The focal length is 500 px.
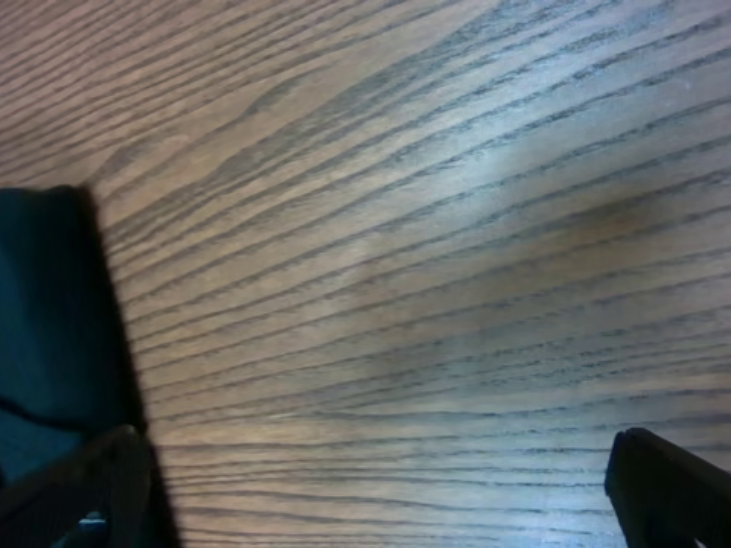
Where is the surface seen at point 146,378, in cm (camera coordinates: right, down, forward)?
(-9.6, 4.6, 21.8)

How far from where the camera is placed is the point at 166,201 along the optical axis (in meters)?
0.197

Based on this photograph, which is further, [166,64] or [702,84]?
[166,64]

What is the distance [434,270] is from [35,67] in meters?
0.187

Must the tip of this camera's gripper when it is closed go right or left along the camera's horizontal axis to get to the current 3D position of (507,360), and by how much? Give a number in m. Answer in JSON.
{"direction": "right", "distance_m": 0.044}

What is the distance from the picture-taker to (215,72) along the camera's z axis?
0.585 ft

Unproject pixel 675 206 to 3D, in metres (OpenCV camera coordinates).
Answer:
(0.087, -0.019, 0.135)

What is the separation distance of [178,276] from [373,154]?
3.77 inches

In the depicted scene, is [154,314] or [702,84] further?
[154,314]

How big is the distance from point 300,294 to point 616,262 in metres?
0.106

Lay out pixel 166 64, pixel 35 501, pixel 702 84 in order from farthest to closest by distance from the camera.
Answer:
pixel 166 64, pixel 702 84, pixel 35 501

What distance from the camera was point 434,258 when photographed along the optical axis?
0.163m

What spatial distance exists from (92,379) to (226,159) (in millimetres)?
107

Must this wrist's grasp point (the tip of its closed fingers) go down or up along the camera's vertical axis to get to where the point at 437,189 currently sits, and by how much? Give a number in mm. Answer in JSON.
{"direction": "up", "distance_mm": 62}

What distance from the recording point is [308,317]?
0.603ft

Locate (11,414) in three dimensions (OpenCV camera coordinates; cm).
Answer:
(-14.5, 5.8, 20.5)

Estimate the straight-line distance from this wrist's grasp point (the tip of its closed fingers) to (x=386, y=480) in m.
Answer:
0.101

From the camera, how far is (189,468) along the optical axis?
0.219 m

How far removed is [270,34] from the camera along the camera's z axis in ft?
0.552

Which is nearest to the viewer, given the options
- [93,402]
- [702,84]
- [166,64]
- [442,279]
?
[702,84]

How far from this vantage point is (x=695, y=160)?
0.432ft

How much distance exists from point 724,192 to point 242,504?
0.210m

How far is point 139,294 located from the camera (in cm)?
21.1

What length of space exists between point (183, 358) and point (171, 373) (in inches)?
0.41

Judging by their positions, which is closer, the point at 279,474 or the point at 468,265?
the point at 468,265

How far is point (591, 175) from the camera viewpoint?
0.142m

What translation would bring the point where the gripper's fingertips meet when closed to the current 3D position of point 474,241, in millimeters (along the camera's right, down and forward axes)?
(33, -45, 62)
